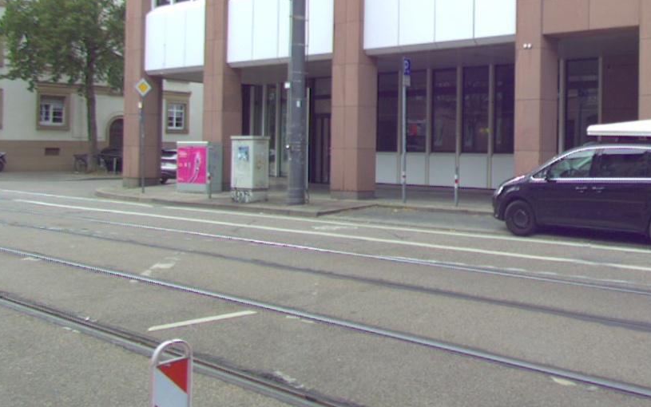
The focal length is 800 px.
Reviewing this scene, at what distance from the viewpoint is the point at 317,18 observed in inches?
864

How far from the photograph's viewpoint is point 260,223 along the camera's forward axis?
17420 mm

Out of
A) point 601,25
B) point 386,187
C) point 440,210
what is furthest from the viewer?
point 386,187

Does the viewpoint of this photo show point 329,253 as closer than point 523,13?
Yes

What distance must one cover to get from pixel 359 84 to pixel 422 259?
10.5 meters

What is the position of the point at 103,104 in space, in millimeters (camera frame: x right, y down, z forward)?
(-12622, -5723, 49067)

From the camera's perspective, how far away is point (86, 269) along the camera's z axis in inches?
402

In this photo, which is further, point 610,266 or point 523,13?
point 523,13

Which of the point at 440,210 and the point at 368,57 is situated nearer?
the point at 440,210

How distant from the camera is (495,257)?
1107 cm

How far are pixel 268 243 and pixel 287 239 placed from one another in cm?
74

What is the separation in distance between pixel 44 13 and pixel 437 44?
27.4 metres

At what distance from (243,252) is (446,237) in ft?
14.0

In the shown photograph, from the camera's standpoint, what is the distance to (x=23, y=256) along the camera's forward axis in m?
11.6

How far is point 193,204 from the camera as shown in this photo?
73.8 feet

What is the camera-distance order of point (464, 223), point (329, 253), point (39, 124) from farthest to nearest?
point (39, 124)
point (464, 223)
point (329, 253)

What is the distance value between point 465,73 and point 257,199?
23.6 feet

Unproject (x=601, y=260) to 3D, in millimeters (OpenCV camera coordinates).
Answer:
(3801, 798, 10670)

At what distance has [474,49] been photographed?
18217 mm

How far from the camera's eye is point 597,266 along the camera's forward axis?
10.1 meters

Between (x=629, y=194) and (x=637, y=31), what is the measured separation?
4.48 meters

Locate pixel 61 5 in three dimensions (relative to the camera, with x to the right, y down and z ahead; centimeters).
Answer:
(-1234, -925, 4027)

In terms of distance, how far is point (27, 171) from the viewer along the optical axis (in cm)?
4662
